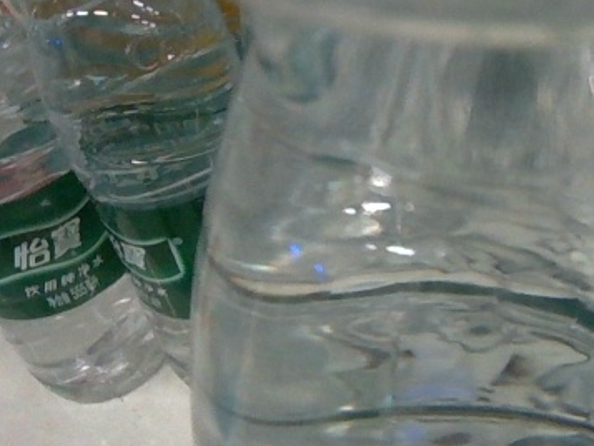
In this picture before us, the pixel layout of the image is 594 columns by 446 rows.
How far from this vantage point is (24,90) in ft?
0.760

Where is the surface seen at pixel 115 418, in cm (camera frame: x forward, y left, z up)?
(31.2, 7.9, -8.7)

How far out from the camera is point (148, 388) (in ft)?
1.047

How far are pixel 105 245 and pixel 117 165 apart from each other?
2.33 inches

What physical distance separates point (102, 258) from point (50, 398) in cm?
9.3

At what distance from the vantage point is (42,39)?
0.220m

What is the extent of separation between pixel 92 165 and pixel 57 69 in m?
0.032

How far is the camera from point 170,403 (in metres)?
0.311

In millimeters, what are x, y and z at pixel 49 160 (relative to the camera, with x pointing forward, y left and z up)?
(244, 84, 22)

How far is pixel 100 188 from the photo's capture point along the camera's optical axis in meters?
0.232

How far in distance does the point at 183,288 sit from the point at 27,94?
0.273ft

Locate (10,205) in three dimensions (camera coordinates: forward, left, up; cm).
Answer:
(24.5, 9.7, 0.6)

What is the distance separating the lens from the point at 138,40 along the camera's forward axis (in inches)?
8.09

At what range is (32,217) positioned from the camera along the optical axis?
0.819 ft

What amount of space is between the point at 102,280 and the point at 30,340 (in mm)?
39

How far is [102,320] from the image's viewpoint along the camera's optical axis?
290 millimetres

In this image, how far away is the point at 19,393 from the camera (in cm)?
33.6
